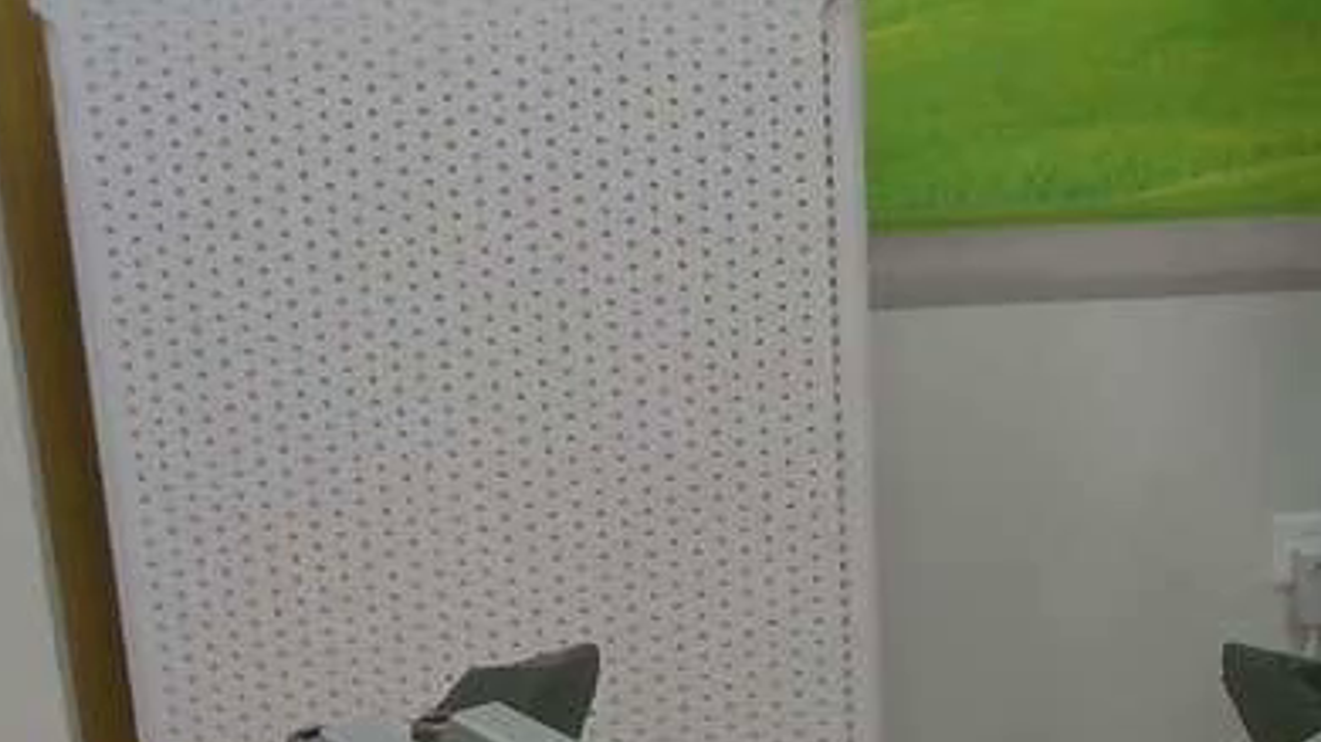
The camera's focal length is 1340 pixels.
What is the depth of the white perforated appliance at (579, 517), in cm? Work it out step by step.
True span ≈ 53.7 cm
Edge pixels: (113, 533), (864, 508)
Apparent span = √((864 - 113)² + (533 - 508)²) = 751 px
Distance from the camera = focal length × true span / apparent span = 1340 × 53.7 / 751 = 95.8 cm
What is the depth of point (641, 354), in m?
0.94
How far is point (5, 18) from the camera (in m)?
0.94
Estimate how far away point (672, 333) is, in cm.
93.7
